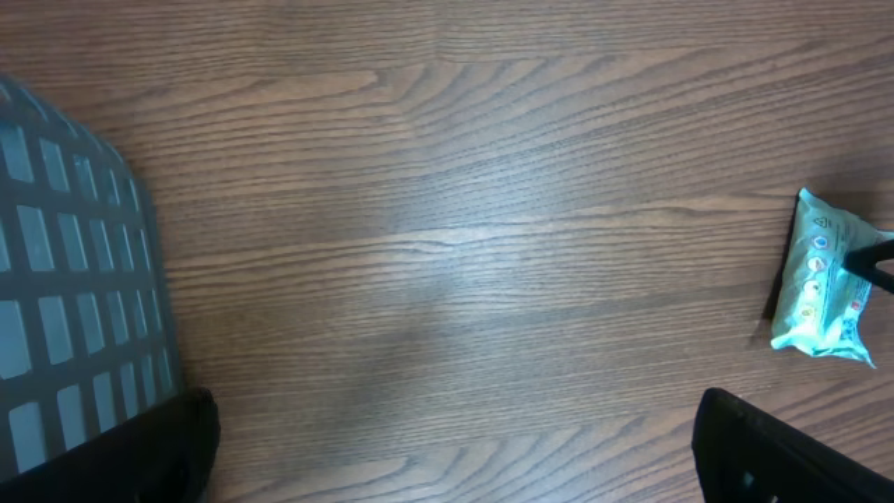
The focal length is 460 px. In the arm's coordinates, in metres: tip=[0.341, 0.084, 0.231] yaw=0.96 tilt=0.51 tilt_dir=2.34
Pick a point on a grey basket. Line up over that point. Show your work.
Grey basket: at (88, 343)
Spot straight below the gripper: (410, 314)
Error right in the picture ≈ -0.146 m
Error up in the picture ≈ -0.003 m
Picture right, in the arm's axes = (cos(yaw), sin(yaw)) = (cos(0.96), sin(0.96)) = (0.574, 0.819)
Picture up, in the arm's axes = (-sin(yaw), cos(yaw)) = (-0.819, 0.574)
Move = error right × picture right + error up × picture up = -0.146 × (0.574, 0.819) + (-0.003) × (-0.819, 0.574) = (-0.081, -0.121) m
Goal = tip + move = (0.341, 0.084) + (-0.081, -0.121) = (0.260, -0.037) m
Length of the move = √((-0.081)² + (-0.121)²) = 0.146 m
Lined up before moving (within 0.02 m)? 0.146 ≥ 0.02, so no
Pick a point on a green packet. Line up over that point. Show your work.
Green packet: at (824, 295)
Spot straight below the gripper: (410, 314)
Error right in the picture ≈ 0.311 m
Error up in the picture ≈ 0.016 m
Picture right, in the arm's axes = (cos(yaw), sin(yaw)) = (cos(0.96), sin(0.96)) = (0.574, 0.819)
Picture up, in the arm's axes = (-sin(yaw), cos(yaw)) = (-0.819, 0.574)
Move = error right × picture right + error up × picture up = 0.311 × (0.574, 0.819) + 0.016 × (-0.819, 0.574) = (0.165, 0.264) m
Goal = tip + move = (0.341, 0.084) + (0.165, 0.264) = (0.506, 0.348) m
Length of the move = √(0.165² + 0.264²) = 0.311 m
Lined up before moving (within 0.02 m)? 0.311 ≥ 0.02, so no
